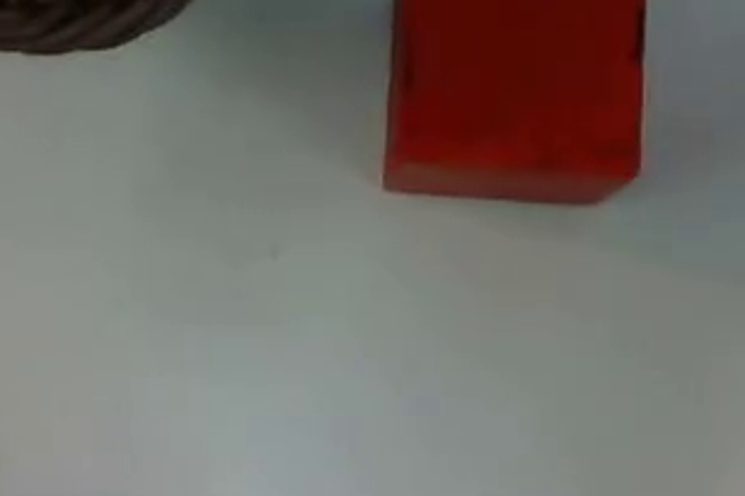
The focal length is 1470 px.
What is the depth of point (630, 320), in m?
0.339
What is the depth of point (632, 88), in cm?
29.6
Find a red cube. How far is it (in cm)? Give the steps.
Location: (521, 30)
Endpoints: (394, 58), (643, 74)
Apparent size = sqrt((643 - 394)^2 + (74 - 58)^2) = 250 px
Actual size: about 5.0 cm
Depth = focal length * actual size / apparent size = 1470 * 5.0 / 250 = 29.4 cm
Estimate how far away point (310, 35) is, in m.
0.345
